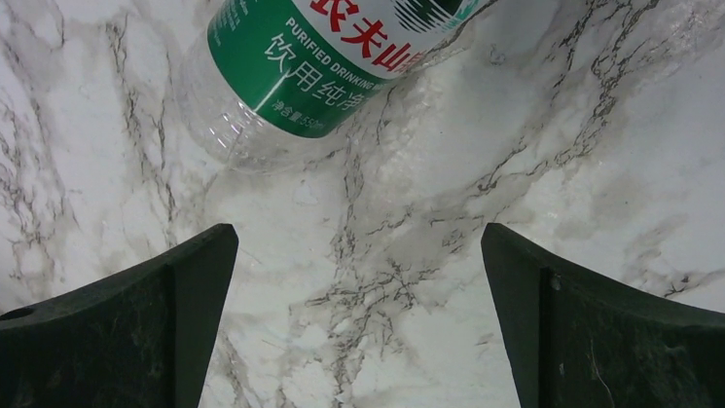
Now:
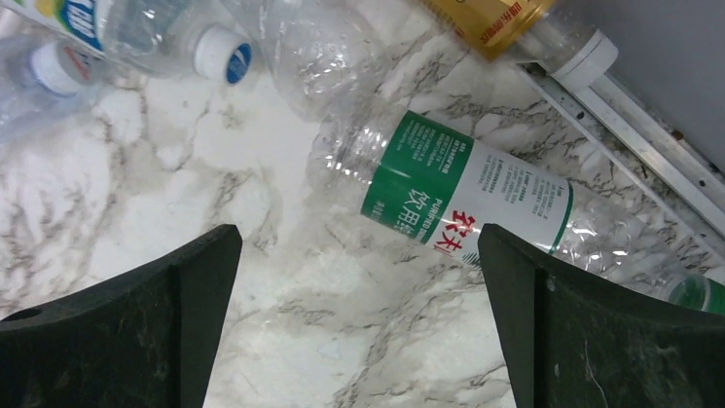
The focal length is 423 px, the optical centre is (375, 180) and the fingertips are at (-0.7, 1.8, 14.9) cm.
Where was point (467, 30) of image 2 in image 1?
out of view
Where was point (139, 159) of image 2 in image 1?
[27, 48]
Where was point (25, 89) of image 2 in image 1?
out of view
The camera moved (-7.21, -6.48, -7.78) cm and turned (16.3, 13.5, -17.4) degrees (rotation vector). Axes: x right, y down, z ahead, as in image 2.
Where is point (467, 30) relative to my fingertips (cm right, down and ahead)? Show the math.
Same point in image 1: out of view, so can't triangulate
Estimated depth ≈ 20.9 cm
Right of the camera = (x - centre x) × depth / focal length = (467 - 375) × 20.9 / 423 = 4.5 cm
Down from the camera = (y - centre y) × depth / focal length = (30 - 180) × 20.9 / 423 = -7.4 cm
Offset = (right, down, depth) - fingertips = (4.5, -7.4, 20.9) - (-0.7, 1.8, 14.9) = (5.2, -9.2, 6.0) cm
If I closed now, would that point be between the fingertips? no
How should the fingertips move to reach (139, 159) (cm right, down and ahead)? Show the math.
Same point in image 1: (27, 48)
Lens distortion: small
Without the rotation = (27, 48) rotated by (-16.3, -13.5, 17.4) degrees = (-83, 29)
Shift in x = -83 - 139 = -222 px
Pixels from centre = -83 - 375 = -458 px
Depth = (focal length × move right - pixels from centre × move ahead) / shift = (423 × (-7.21) - (-458) × (-7.78)) / (-222) = (-3049.83 - 3563.24) / (-222) = -6613.07 / (-222) = 29.8 cm
Right of the camera ≈ -16.8 cm
Down from the camera ≈ -1.5 cm
Offset = (right, down, depth) - fingertips = (-16.8, -1.5, 29.8) - (-0.7, 1.8, 14.9) = (-16.1, -3.3, 14.9) cm
If I closed now, would that point be between the fingertips? no
